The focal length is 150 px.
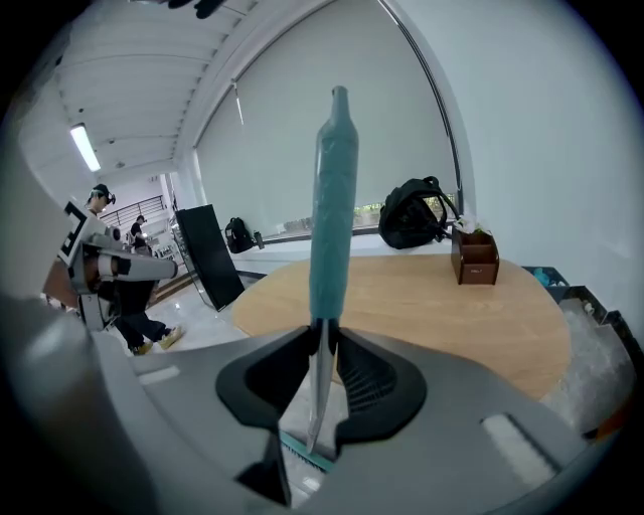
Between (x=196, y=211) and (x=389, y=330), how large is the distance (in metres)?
1.739

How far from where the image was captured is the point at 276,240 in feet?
6.095

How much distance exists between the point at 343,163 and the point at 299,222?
1.650 meters

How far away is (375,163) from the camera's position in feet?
2.898

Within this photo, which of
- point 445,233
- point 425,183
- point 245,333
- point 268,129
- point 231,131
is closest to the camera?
point 245,333

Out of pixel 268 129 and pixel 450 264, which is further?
pixel 268 129

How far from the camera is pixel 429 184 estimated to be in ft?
2.157

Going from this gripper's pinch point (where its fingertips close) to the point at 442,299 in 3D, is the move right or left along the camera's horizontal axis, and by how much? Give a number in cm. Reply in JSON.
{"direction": "right", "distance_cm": 28.1}

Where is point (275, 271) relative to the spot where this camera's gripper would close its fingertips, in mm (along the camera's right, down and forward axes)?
(-247, 26, 652)

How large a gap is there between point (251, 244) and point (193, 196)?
1.842 m

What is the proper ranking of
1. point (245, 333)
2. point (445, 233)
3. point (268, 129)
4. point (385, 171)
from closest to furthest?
point (245, 333) → point (445, 233) → point (385, 171) → point (268, 129)

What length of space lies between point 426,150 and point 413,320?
3.173 ft

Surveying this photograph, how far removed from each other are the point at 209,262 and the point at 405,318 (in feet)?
5.441

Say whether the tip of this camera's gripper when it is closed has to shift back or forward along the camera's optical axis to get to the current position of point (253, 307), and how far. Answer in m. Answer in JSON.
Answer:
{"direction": "forward", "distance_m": 0.377}

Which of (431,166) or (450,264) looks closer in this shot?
(450,264)

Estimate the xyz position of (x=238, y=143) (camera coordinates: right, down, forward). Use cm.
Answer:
(-100.4, -131.8, 140.4)

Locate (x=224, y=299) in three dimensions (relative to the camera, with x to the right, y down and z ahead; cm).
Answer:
(-106.4, 46.5, 142.1)

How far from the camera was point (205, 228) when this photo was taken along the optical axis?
50.00 inches

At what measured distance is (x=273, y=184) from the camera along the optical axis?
139.5 centimetres

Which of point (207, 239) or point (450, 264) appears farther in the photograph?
point (207, 239)

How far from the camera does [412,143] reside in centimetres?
72.1

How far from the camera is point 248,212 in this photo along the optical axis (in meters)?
1.792

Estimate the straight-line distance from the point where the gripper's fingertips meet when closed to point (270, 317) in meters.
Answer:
0.365

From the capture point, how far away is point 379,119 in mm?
739

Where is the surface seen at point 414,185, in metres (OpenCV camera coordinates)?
(0.456, -0.359, 0.673)

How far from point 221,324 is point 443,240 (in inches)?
70.72

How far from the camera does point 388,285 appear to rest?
41.1 centimetres
